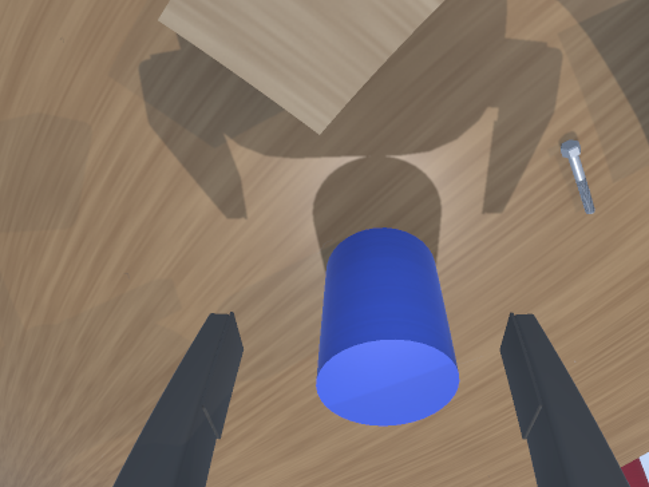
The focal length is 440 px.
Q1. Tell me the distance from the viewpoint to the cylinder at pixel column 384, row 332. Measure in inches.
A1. 4.4 in from the camera.

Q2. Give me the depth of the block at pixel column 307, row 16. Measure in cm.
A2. That's 7.7 cm.

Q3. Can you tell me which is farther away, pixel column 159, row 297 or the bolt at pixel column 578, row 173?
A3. Looks like pixel column 159, row 297.

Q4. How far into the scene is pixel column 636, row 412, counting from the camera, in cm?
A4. Close to 21.6 cm.

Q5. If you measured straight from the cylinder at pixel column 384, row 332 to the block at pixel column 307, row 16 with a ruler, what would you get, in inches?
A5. Best guess: 3.0 in.

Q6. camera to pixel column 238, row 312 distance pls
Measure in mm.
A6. Looks like 181 mm.

